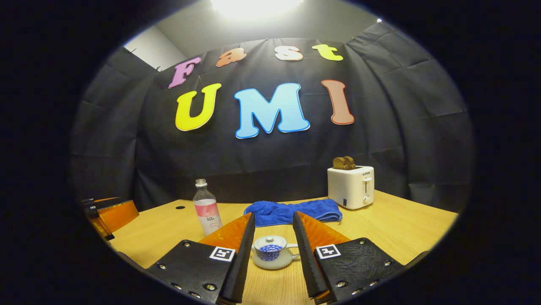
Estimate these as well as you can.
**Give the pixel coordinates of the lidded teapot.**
(270, 252)

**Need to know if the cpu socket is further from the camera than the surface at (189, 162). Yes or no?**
not in the image

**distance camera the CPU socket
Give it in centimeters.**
CPU socket not visible

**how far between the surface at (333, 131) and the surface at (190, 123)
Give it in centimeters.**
~82.4 cm

